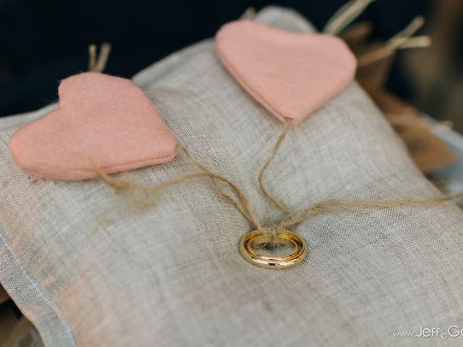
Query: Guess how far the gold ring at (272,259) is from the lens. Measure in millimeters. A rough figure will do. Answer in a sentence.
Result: The gold ring at (272,259) appears at a camera distance of 274 mm.
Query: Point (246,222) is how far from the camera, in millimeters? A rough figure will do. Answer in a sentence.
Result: The camera's distance to point (246,222) comes out to 295 mm.
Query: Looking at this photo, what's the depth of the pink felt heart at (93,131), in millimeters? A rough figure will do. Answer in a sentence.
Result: From the look of it, the pink felt heart at (93,131) is 276 mm from the camera.
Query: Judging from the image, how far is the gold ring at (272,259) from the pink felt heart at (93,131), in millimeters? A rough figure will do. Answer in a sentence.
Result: Between the gold ring at (272,259) and the pink felt heart at (93,131), the distance is 70 mm.
